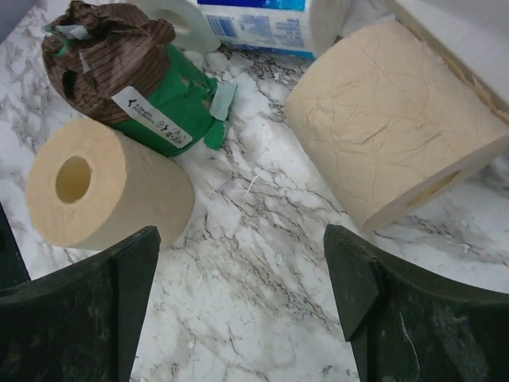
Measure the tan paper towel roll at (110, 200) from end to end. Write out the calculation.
Physical size ≈ 14.7 cm
Edges: (34, 162), (179, 234)
Apparent size = √((179 − 34)² + (234 − 162)²) = 162 px
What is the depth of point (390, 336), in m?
0.080
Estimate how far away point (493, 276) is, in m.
0.233
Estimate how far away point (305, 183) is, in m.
0.299
